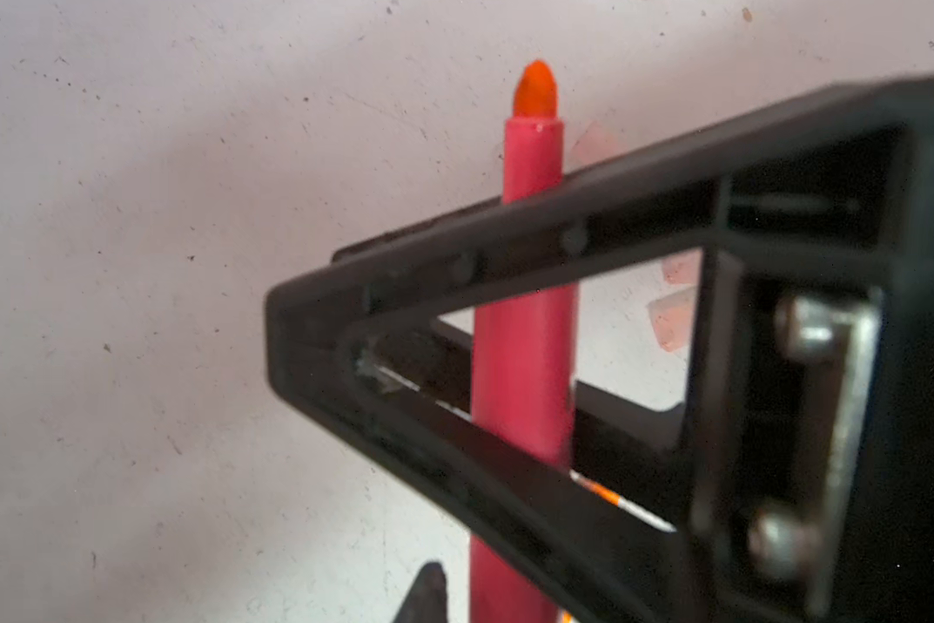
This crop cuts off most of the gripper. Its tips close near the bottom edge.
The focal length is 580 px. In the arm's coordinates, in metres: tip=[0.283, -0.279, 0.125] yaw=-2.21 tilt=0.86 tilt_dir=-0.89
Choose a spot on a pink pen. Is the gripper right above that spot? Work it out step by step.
Pink pen: pixel (526, 615)
Spot straight below the gripper: (516, 597)
Offset right in the image ≈ -0.002 m
Offset up in the image ≈ -0.001 m
Image right, in the arm's axes = (cos(yaw), sin(yaw)) = (cos(-2.21), sin(-2.21)) = (-0.597, -0.803)
Image up, in the arm's axes = (-sin(yaw), cos(yaw)) = (0.803, -0.597)
Move = offset right × image right + offset up × image up = -0.002 × (-0.597, -0.803) + (-0.001) × (0.803, -0.597) = (0.000, 0.002) m
Goal = tip + move = (0.283, -0.279) + (0.000, 0.002) = (0.283, -0.277) m
Length of the move = √(0.000² + 0.002²) = 0.002 m
Lined up (within 0.02 m)? 0.002 < 0.02, so yes
